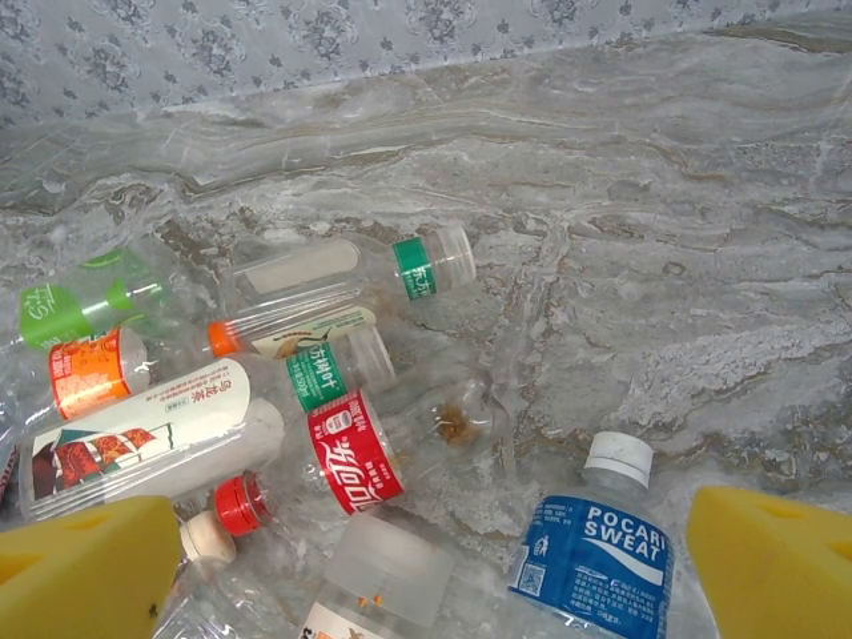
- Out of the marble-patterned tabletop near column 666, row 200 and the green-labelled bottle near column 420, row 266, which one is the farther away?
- the marble-patterned tabletop
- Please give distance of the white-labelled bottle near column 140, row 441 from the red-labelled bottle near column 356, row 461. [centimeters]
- 11.6 centimeters
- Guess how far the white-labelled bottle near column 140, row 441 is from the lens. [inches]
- 10.6 inches
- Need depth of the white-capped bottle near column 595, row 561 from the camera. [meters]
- 0.217 meters
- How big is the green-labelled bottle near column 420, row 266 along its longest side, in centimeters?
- 16.8 centimeters
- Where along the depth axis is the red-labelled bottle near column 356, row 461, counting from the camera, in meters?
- 0.257 meters
